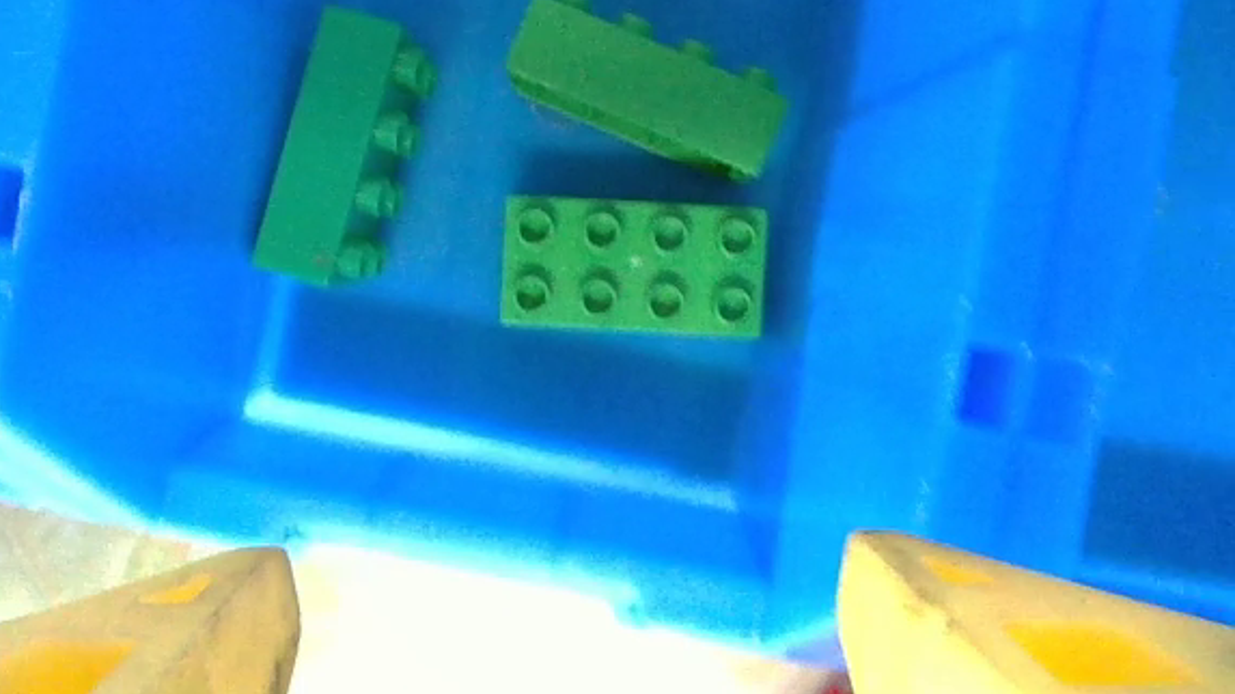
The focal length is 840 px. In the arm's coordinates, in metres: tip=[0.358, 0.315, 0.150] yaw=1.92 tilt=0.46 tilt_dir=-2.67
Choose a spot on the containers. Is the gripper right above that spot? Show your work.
Containers: pixel (52, 57)
Spot straight below the gripper: (594, 399)
Offset right in the image ≈ -0.073 m
Offset up in the image ≈ 0.067 m
Image right, in the arm's axes = (cos(yaw), sin(yaw)) = (cos(1.92), sin(1.92)) = (-0.342, 0.940)
Image up, in the arm's axes = (-sin(yaw), cos(yaw)) = (-0.940, -0.342)
Move = offset right × image right + offset up × image up = -0.073 × (-0.342, 0.940) + 0.067 × (-0.940, -0.342) = (-0.038, -0.092) m
New position = tip + move = (0.358, 0.315) + (-0.038, -0.092) = (0.320, 0.223) m
Length of the move = √((-0.038)² + (-0.092)²) = 0.100 m
Lined up (within 0.02 m)? 0.100 ≥ 0.02, so no
